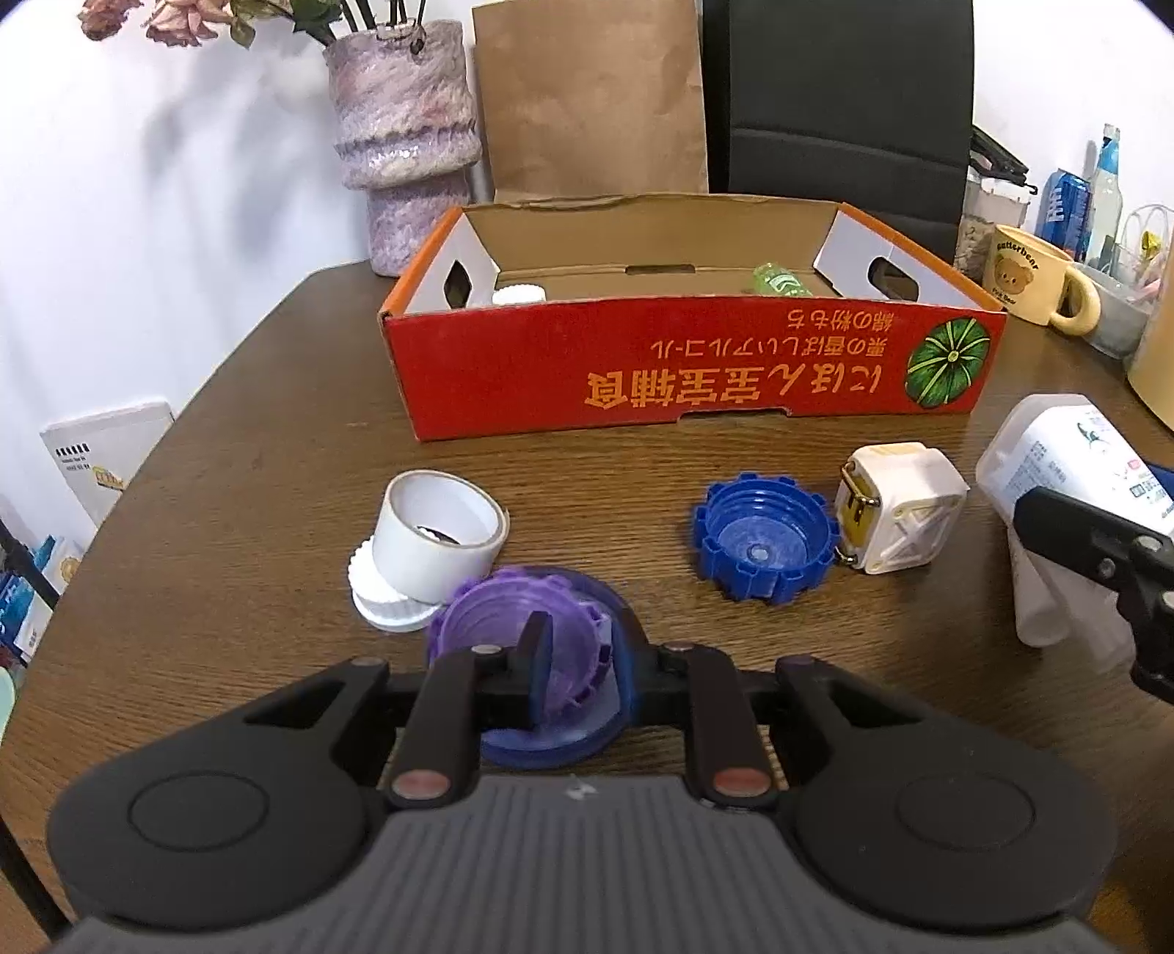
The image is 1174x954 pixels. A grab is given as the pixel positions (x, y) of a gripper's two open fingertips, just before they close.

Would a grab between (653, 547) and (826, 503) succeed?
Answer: No

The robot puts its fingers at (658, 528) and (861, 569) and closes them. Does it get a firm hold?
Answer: No

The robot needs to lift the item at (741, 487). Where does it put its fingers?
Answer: [[685, 487], [815, 642]]

